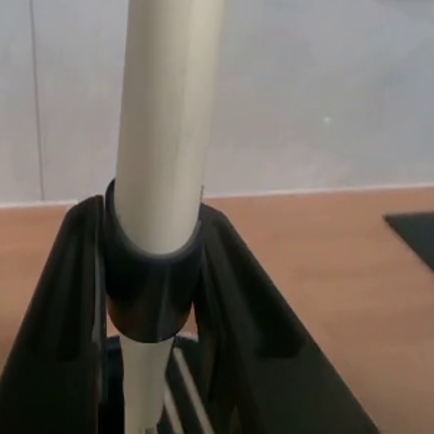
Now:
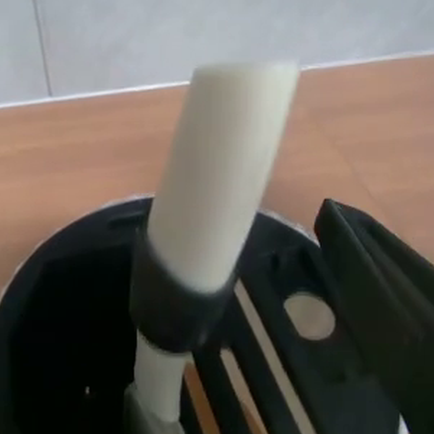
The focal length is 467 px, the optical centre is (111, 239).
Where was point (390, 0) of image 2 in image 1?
[333, 146]
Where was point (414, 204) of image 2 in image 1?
[350, 324]
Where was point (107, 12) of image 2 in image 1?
[98, 139]
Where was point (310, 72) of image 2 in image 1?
[268, 198]
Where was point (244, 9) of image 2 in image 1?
[213, 145]
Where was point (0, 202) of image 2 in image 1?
out of view
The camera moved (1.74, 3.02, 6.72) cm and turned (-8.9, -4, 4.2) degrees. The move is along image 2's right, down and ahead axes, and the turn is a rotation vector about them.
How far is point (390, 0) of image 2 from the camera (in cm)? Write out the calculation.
Match in image 1: (333, 146)
Lens distortion: too large to triangulate
Estimated depth ≈ 58.3 cm
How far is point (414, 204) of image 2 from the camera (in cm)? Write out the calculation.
Match in image 1: (350, 324)
Lens distortion: too large to triangulate
Estimated depth ≈ 47.5 cm
